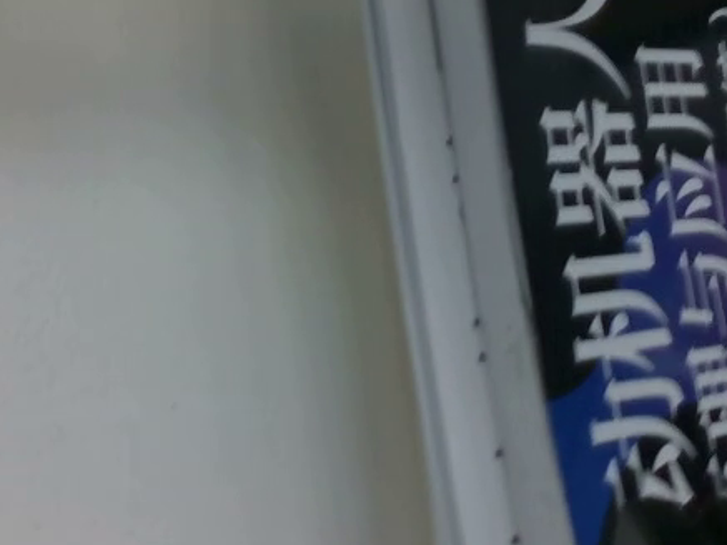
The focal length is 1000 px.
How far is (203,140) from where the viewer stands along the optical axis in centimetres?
26.2

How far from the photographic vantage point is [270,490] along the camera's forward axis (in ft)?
0.808

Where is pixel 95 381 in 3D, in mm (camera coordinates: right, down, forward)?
(-62, 25, 229)

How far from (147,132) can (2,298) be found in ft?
0.192

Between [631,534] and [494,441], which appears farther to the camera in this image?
[494,441]

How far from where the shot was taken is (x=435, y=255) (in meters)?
0.229

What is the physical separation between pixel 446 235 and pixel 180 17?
97 millimetres

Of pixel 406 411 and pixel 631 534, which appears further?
pixel 406 411

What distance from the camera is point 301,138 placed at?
27.9cm

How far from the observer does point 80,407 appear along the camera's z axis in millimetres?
226

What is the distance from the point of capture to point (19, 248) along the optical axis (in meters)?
0.228

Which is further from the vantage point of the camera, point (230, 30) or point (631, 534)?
point (230, 30)

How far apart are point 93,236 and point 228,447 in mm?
61

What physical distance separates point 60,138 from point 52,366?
56mm

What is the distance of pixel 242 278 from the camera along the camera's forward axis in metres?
0.257

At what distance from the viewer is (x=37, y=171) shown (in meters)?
0.236

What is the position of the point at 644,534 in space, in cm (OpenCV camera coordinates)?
(2.8, 2.6, 10.2)
